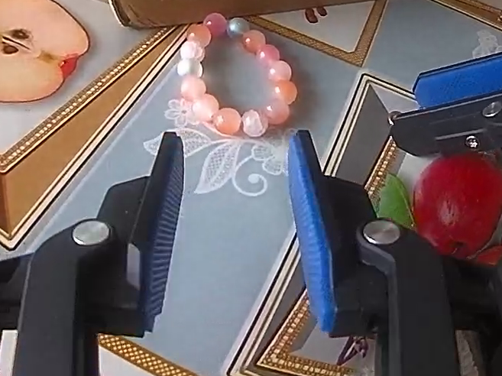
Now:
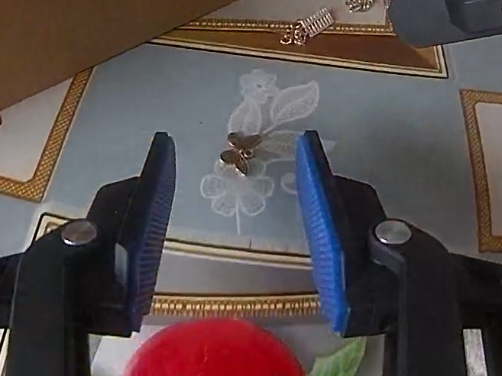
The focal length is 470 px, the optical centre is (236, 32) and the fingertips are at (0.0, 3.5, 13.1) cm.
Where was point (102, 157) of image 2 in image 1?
[399, 52]
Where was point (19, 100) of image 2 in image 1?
[338, 3]
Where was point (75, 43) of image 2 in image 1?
out of view
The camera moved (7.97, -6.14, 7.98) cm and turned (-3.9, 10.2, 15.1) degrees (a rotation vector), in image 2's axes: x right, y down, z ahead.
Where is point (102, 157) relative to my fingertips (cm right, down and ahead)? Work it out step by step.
In image 1: (399, 52)
Lens distortion: too large to triangulate
Depth: about 14.4 cm
Right of the camera: about -4.3 cm
Down from the camera: about 4.0 cm
From the fingertips = (right, down, depth) - fingertips = (-4.3, 4.0, 14.4) - (0.0, 3.5, 13.1) = (-4.3, 0.5, 1.3) cm
Between the fingers? maybe
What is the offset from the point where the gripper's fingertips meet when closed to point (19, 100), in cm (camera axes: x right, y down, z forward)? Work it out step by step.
In image 1: (338, 3)
Lens distortion: too large to triangulate
Depth: about 15.4 cm
Right of the camera: about -7.8 cm
Down from the camera: about 2.4 cm
From the fingertips = (right, down, depth) - fingertips = (-7.8, 2.4, 15.4) - (0.0, 3.5, 13.1) = (-7.8, -1.1, 2.3) cm
Between the fingers? no
